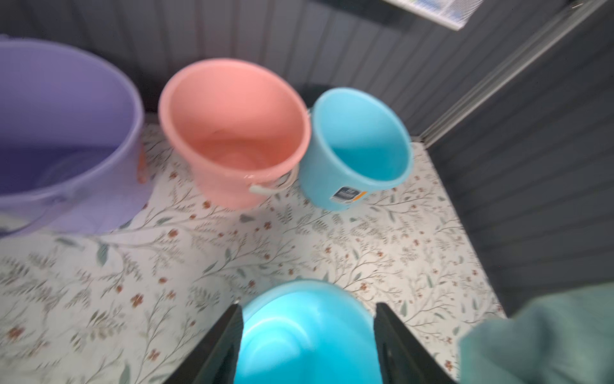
Question: Lining up with the bucket near (306, 338) — what's the left/right and up/down move for the gripper?
Answer: 1 mm left and 284 mm down to line up with the bucket near (306, 338).

Question: Moving forward 90 mm along where it's aimed, does the hand stay short of the bucket near (306, 338)?
Answer: Yes

